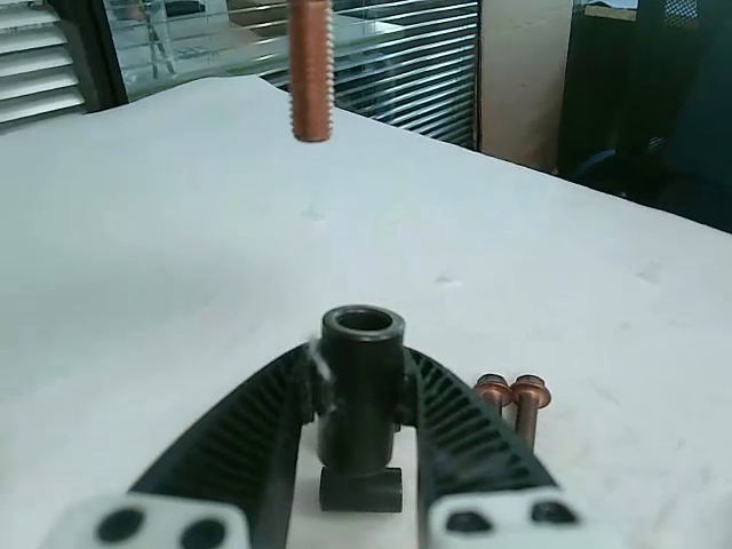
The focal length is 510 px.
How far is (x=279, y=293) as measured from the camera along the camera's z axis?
34.0cm

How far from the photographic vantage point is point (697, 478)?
23.8 centimetres

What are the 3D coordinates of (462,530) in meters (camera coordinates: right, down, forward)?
(0.012, 0.036, 0.073)

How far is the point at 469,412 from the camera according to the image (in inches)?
4.11

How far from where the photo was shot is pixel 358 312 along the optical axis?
5.38 inches

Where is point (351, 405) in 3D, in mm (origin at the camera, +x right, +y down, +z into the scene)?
(-6, 32, 126)

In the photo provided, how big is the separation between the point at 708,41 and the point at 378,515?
0.550 m

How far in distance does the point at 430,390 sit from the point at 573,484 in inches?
6.28

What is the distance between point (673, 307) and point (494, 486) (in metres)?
0.308

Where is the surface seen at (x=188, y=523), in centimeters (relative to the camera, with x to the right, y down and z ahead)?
(-2.6, 3.5, 7.2)

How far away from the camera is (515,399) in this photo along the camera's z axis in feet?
0.873

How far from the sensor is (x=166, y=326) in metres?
0.314

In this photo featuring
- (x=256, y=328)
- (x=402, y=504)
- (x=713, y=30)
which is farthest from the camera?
(x=713, y=30)

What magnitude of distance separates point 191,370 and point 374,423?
188 millimetres

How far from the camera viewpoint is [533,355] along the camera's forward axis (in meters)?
0.297

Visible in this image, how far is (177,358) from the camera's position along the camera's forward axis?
0.957 feet

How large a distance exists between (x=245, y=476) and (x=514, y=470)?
0.045 m

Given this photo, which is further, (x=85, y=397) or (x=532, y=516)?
(x=85, y=397)

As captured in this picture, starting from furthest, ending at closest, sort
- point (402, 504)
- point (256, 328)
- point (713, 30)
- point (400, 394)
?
point (713, 30) > point (256, 328) > point (402, 504) > point (400, 394)

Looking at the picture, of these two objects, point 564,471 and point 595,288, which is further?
point 595,288

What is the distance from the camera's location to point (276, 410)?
10.6cm

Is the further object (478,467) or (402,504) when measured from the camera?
(402,504)

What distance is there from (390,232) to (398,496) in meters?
0.225
